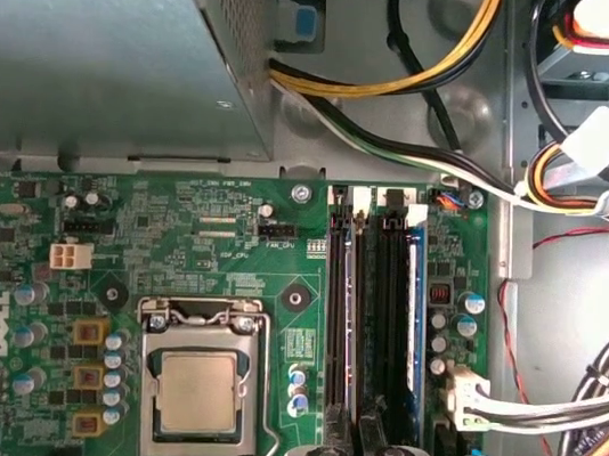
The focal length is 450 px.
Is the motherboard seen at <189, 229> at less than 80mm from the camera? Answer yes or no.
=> No
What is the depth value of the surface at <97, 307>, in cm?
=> Approx. 19cm
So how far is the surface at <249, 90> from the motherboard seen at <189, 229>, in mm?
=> Approx. 81mm
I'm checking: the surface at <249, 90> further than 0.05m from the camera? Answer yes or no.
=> Yes
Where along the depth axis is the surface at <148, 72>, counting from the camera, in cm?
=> Approx. 10cm
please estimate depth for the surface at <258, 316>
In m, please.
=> Approx. 0.19m
